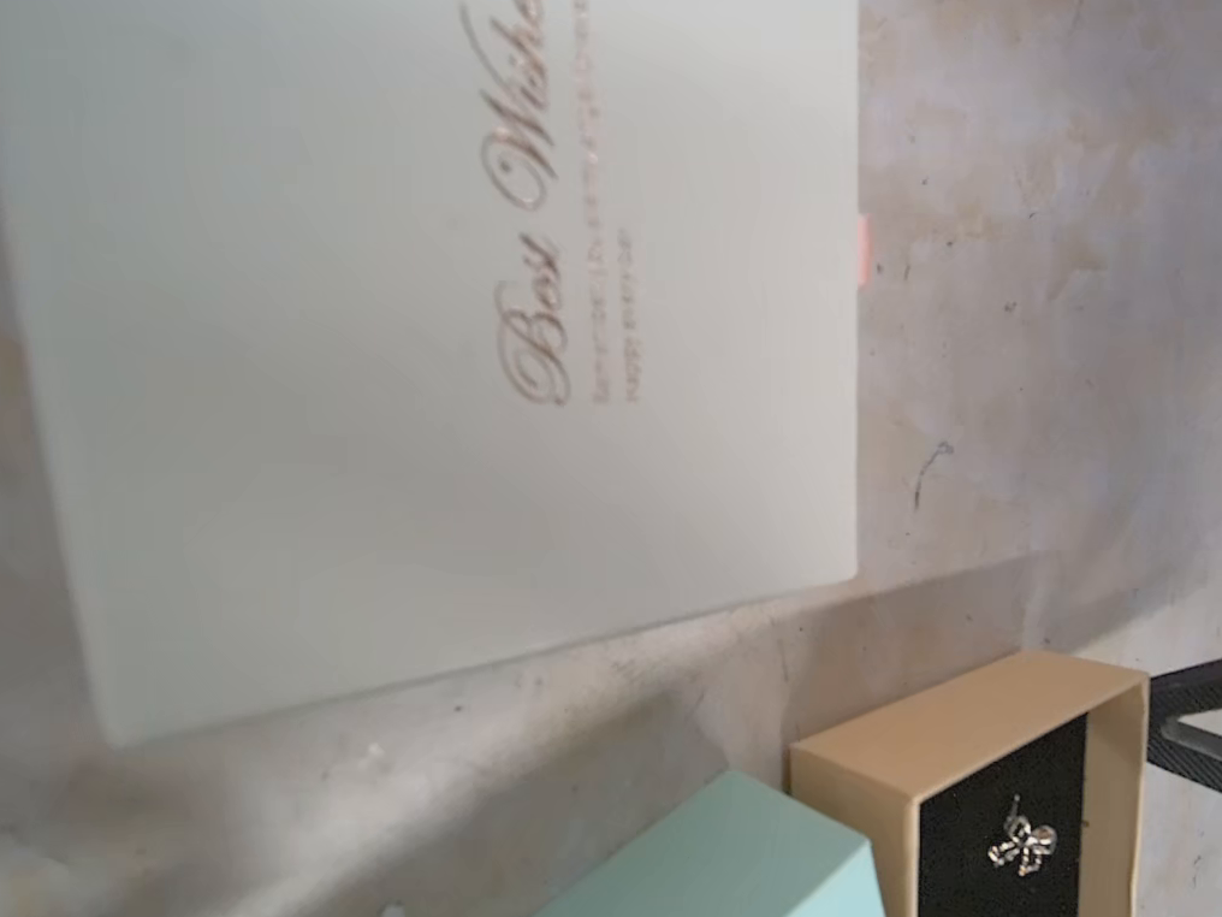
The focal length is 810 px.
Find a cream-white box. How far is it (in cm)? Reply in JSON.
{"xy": [368, 220], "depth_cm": 7.4}
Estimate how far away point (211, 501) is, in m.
0.07
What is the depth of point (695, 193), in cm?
9.4
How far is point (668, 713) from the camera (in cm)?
14.4
